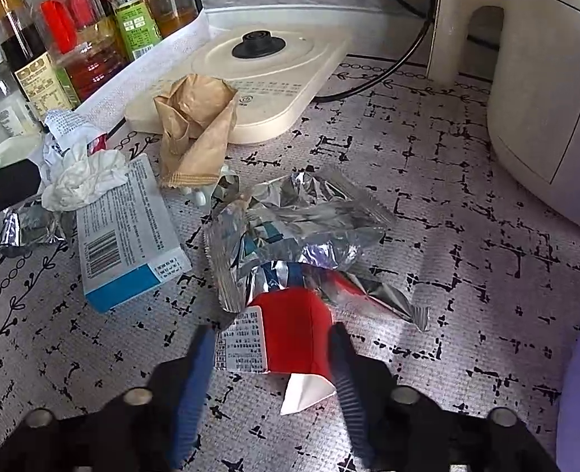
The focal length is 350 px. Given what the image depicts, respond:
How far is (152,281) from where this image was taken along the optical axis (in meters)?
0.185

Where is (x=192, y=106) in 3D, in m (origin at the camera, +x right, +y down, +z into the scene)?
(-0.065, -0.088, 0.215)

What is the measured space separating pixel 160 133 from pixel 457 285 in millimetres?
250

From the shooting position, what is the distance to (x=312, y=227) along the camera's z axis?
16.9cm

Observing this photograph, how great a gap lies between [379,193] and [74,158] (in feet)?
0.747

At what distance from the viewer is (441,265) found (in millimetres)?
178

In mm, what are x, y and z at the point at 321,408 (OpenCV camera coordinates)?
(15, 76, 140)

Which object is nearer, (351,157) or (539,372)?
(539,372)

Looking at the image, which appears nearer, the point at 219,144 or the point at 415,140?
the point at 219,144

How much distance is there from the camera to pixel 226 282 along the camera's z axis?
16.5 centimetres

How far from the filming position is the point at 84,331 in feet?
0.577

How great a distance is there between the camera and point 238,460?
0.422 feet

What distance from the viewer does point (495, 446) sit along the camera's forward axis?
0.056 meters

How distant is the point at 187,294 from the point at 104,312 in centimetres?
5.6

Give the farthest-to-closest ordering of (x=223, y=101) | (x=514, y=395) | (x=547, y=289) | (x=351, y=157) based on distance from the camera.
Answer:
(x=351, y=157) > (x=223, y=101) > (x=547, y=289) > (x=514, y=395)

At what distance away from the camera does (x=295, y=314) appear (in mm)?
143

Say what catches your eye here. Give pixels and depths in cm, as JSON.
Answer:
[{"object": "large crumpled foil bag", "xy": [291, 223], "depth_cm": 17.0}]

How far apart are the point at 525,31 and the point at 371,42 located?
23.0 centimetres
